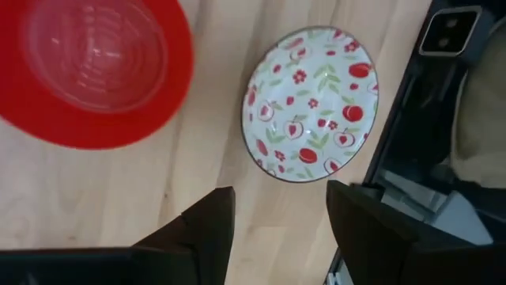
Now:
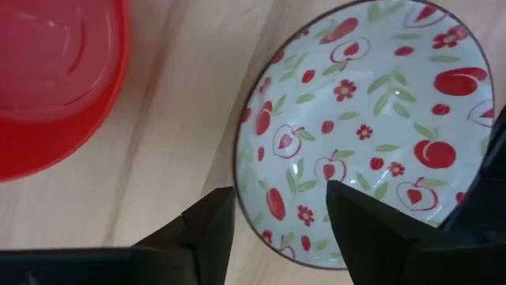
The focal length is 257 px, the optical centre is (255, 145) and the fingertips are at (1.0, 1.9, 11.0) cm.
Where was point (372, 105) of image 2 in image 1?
[317, 85]
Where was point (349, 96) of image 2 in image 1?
[302, 80]
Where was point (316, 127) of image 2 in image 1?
[283, 100]
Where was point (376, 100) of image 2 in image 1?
[319, 82]
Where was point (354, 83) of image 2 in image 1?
[305, 72]
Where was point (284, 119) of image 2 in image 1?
[263, 96]
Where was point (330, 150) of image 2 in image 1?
[292, 115]
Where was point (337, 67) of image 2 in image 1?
[294, 63]
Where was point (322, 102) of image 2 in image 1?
[286, 85]
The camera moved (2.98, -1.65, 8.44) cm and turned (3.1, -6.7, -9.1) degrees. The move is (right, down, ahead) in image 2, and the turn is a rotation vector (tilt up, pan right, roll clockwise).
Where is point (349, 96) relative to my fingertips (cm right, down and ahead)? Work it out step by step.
In image 1: (302, 80)
Lens distortion: small
With the camera's turn undone = (302, 80) rotated by (-3.1, 6.7, 9.1) degrees = (342, 104)
Shift in y = 104 - 96 = 8 px, too small to triangulate
Depth ≈ 14.8 cm
Right of the camera = (x - centre x) × depth / focal length = (349 - 255) × 14.8 / 257 = 5.4 cm
Down from the camera = (y - centre y) × depth / focal length = (96 - 145) × 14.8 / 257 = -2.8 cm
Offset = (right, down, depth) - fingertips = (5.4, -2.8, 14.8) - (1.0, 1.9, 11.0) = (4.4, -4.7, 3.8) cm
Between the fingers? no
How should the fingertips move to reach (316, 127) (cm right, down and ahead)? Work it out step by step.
In image 1: (283, 100)
Lens distortion: small
With the camera's turn undone = (283, 100) rotated by (-3.1, 6.7, 9.1) degrees = (319, 121)
Shift in y = 121 - 127 = -6 px, too small to triangulate
Depth ≈ 15.2 cm
Right of the camera = (x - centre x) × depth / focal length = (316 - 255) × 15.2 / 257 = 3.6 cm
Down from the camera = (y - centre y) × depth / focal length = (127 - 145) × 15.2 / 257 = -1.1 cm
Offset = (right, down, depth) - fingertips = (3.6, -1.1, 15.2) - (1.0, 1.9, 11.0) = (2.6, -3.0, 4.2) cm
Between the fingers? no
